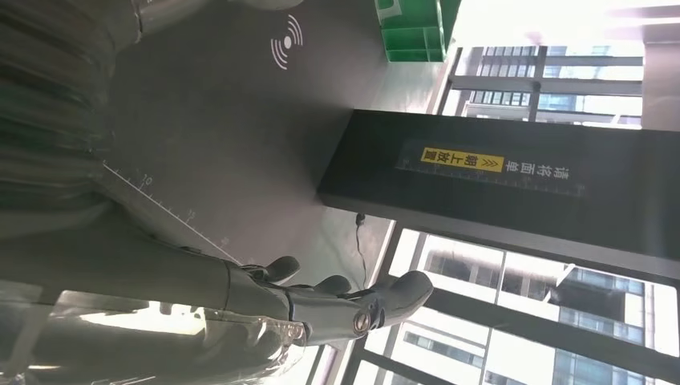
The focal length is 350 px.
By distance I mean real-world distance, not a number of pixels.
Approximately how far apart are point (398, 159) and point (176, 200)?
259 millimetres

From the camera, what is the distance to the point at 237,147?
0.980 ft

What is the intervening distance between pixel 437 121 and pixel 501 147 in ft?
0.271

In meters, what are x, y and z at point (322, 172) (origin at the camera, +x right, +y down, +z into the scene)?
(-0.020, -0.032, 0.440)

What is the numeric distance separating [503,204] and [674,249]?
0.464 ft

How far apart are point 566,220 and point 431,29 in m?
0.363

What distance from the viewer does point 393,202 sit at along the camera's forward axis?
39.5 cm

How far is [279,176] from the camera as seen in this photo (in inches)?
14.14

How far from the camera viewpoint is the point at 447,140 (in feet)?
1.350

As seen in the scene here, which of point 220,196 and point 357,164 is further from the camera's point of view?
point 357,164

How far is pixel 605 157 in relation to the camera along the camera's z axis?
1.160 ft

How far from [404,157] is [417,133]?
0.037 meters

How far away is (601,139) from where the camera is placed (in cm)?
36.4

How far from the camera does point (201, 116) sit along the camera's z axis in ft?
0.851

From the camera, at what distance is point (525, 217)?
350mm

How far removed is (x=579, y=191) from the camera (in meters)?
0.345

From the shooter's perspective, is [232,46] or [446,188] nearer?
[232,46]

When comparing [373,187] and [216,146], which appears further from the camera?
[373,187]

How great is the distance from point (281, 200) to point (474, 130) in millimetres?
240

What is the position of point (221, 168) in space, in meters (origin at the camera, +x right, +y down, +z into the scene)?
(-0.097, -0.024, 0.286)

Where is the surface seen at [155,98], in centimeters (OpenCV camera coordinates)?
(-12.0, -6.5, 22.5)
